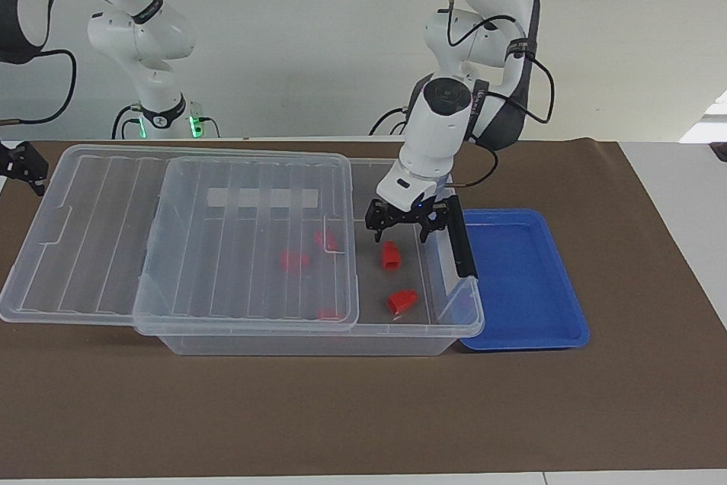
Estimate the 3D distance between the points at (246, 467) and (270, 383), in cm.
14.6
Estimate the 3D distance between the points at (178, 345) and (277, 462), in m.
0.29
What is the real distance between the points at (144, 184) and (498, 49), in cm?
86.3
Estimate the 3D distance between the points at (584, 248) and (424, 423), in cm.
56.6
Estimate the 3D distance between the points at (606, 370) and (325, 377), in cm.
54.3
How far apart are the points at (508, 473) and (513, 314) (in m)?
0.30
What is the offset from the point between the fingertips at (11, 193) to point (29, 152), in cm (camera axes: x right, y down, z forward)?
7.2, -5.3, -7.3
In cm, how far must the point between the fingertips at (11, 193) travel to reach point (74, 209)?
13.4
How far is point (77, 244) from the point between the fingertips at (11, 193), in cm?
13.4
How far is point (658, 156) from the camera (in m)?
1.25
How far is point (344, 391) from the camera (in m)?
0.87
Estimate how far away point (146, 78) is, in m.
1.18
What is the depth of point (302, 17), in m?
1.62
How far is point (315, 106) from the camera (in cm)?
194.7
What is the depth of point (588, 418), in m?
0.85
